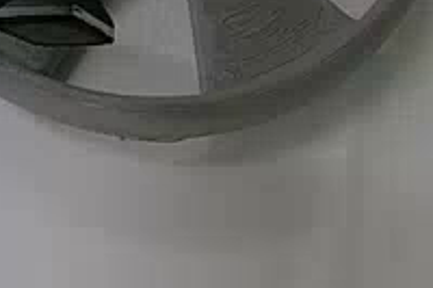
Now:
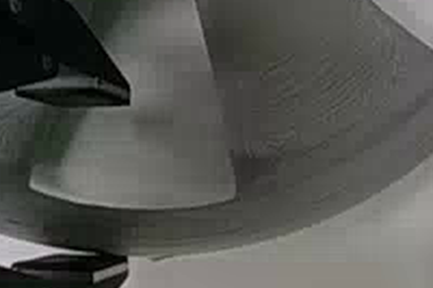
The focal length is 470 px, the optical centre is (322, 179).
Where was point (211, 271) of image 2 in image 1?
[179, 174]
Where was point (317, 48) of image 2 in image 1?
[266, 8]
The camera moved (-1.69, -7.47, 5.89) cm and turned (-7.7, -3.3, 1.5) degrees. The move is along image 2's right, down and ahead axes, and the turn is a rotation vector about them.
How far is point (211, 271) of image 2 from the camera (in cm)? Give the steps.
In image 1: (179, 174)
Lens distortion: small
With the camera's turn undone = (179, 174) rotated by (7.7, 3.3, -1.5) degrees = (206, 114)
Parallax in y = 114 - 271 = -157 px
Pixels from centre = 114 - 179 = -65 px
Depth = (focal length × move down - pixels from centre × move ahead) / parallax = (470 × (-7.47) - (-65) × 5.89) / (-157) = (-3510.9 - (-382.85)) / (-157) = -3128.05 / (-157) = 19.9 cm
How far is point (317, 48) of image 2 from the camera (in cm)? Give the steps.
In image 1: (266, 8)
Lens distortion: small
With the camera's turn undone = (266, 8) rotated by (7.7, 3.3, -1.5) degrees = (285, -65)
Parallax in y = -65 - 48 = -113 px
Pixels from centre = -65 - 179 = -244 px
Depth = (focal length × move down - pixels from centre × move ahead) / parallax = (470 × (-7.47) - (-244) × 5.89) / (-113) = (-3510.9 - (-1437.16)) / (-113) = -2073.74 / (-113) = 18.4 cm
